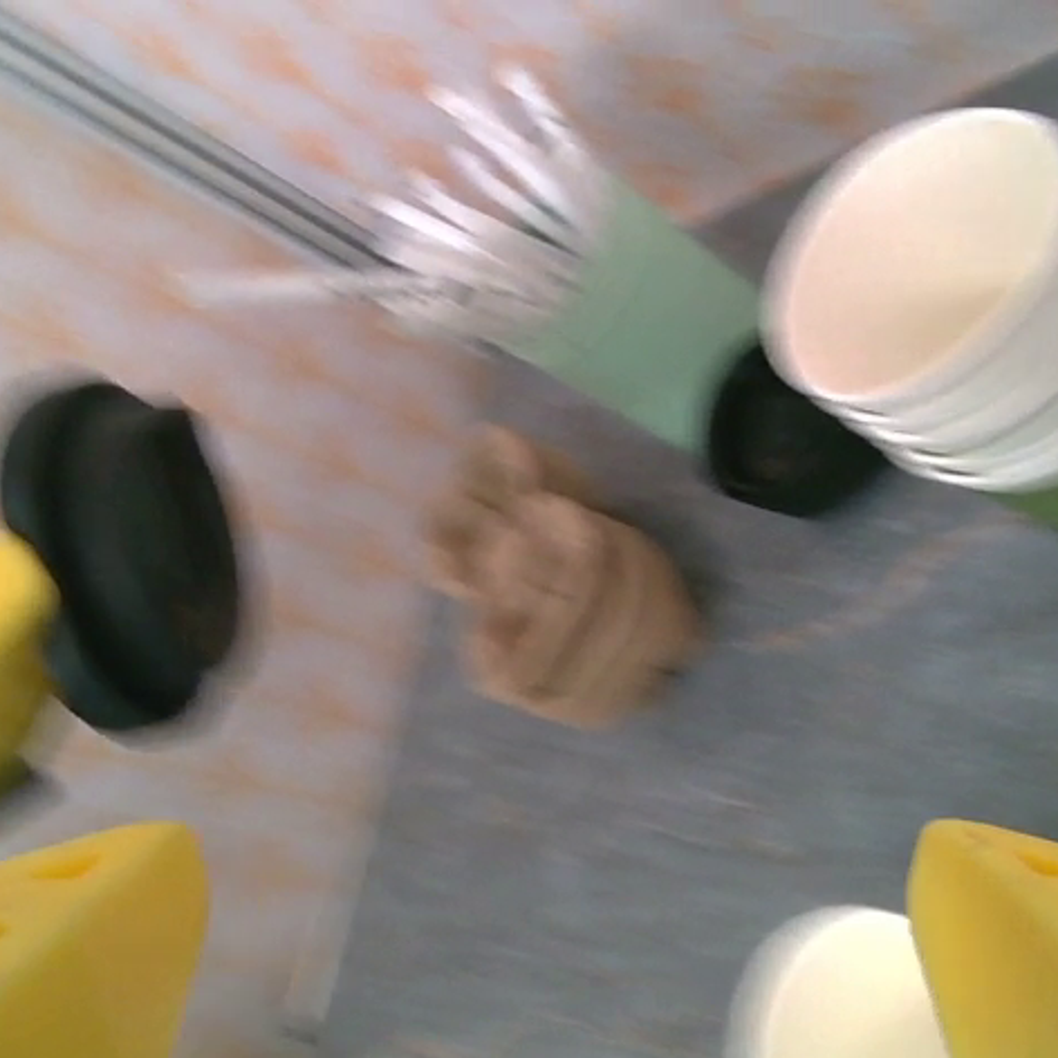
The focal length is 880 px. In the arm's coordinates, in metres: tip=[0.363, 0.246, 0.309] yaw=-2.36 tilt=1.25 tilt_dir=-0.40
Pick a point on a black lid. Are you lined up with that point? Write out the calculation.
Black lid: at (785, 458)
Spot straight below the gripper: right of the image
Offset right in the image ≈ -0.106 m
Offset up in the image ≈ 0.253 m
Image right, in the arm's axes = (cos(yaw), sin(yaw)) = (cos(-2.36), sin(-2.36)) = (-0.710, -0.704)
Image up, in the arm's axes = (-sin(yaw), cos(yaw)) = (0.704, -0.710)
Move = offset right * image right + offset up * image up = -0.106 * (-0.710, -0.704) + 0.253 * (0.704, -0.710) = (0.253, -0.105) m
Goal = tip + move = (0.363, 0.246) + (0.253, -0.105) = (0.616, 0.141) m
Distance to move = sqrt(0.253^2 + (-0.105)^2) = 0.274 m
Lined up (within 0.02 m)? 0.274 >= 0.02, so no
